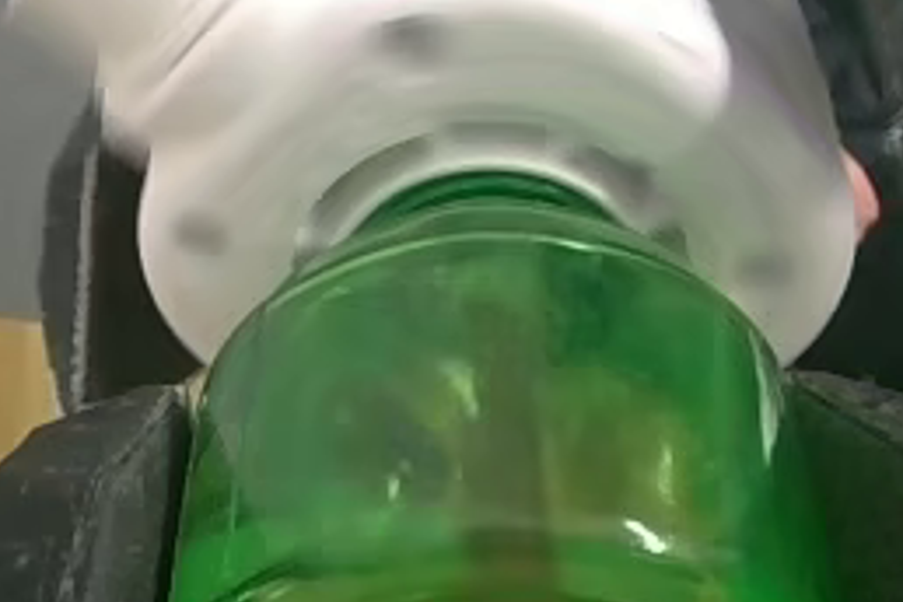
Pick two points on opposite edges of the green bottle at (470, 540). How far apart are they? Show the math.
Physical span ≈ 4.1 cm
Endpoints: (168, 601), (803, 474)
Span in the image = √((803 − 168)² + (601 − 474)²) = 648 px
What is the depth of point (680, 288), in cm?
9.3
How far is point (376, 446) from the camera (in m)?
0.083
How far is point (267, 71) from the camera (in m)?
0.101
